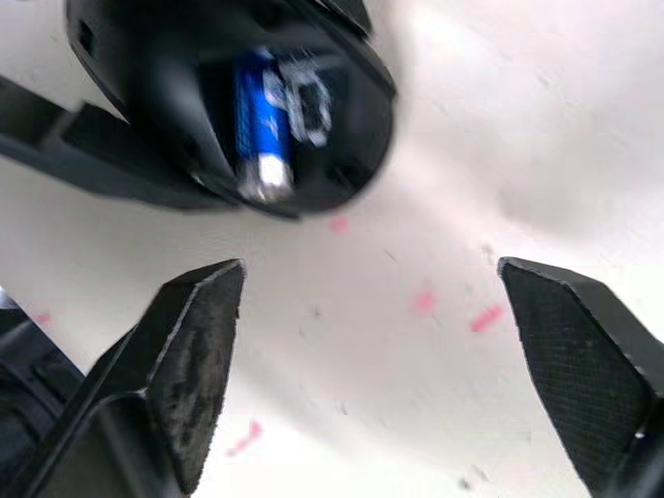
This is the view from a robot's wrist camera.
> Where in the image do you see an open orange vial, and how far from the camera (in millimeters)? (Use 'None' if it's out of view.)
None
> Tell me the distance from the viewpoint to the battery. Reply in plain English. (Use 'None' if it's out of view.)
I'd estimate 109 mm.
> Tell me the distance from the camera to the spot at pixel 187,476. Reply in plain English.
I'd say 67 mm.
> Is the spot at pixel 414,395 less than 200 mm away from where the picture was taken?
yes
